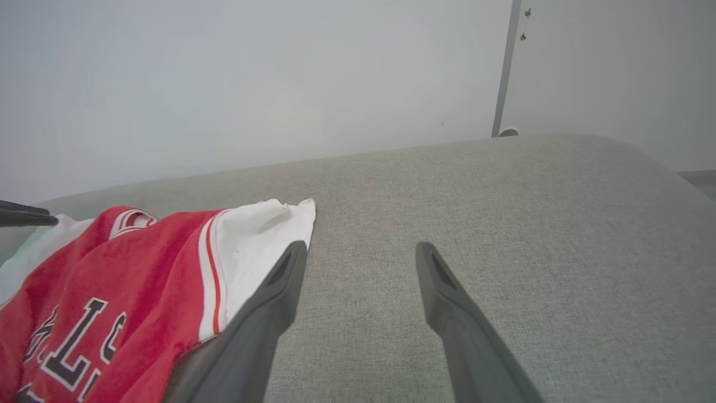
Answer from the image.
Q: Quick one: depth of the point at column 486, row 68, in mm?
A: Roughly 466mm.
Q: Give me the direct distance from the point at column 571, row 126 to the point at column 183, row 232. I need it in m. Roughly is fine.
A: 0.71m
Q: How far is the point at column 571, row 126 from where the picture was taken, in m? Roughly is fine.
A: Approximately 0.56m.
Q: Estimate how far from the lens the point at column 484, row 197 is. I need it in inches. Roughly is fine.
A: It's 11in away.
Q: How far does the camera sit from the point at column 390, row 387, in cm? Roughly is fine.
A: 17cm or so.
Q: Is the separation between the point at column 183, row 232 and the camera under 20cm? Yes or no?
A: No.
